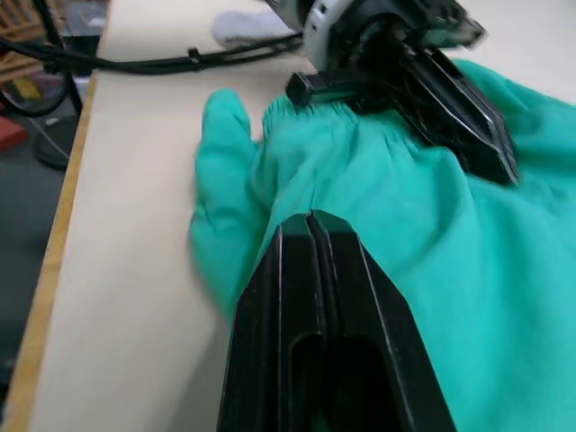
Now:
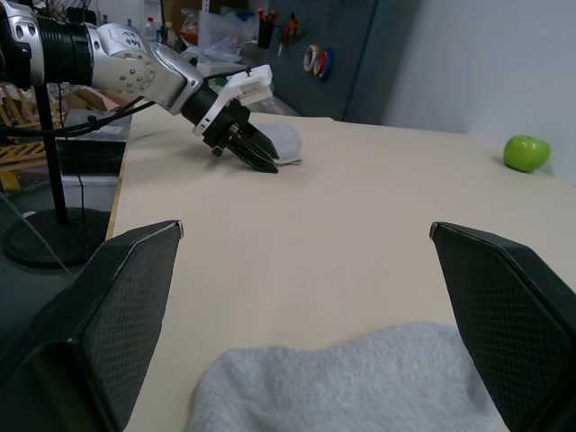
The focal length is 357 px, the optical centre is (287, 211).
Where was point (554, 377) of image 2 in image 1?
on the gripper
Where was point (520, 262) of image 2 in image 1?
on the gripper
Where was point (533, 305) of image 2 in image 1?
on the gripper
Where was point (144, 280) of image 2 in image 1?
on the gripper
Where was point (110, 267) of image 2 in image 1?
on the gripper
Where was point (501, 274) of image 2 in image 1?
on the gripper
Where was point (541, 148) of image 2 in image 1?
out of view
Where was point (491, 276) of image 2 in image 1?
on the gripper
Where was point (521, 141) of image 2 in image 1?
out of view
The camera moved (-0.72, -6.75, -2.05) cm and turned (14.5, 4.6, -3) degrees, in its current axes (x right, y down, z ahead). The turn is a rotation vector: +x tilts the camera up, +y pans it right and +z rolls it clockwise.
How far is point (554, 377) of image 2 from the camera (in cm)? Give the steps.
Match in image 1: it moves with the camera, so can't triangulate
Depth ≈ 5.8 cm
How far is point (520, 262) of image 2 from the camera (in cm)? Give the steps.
Match in image 1: it moves with the camera, so can't triangulate
Depth ≈ 6.9 cm
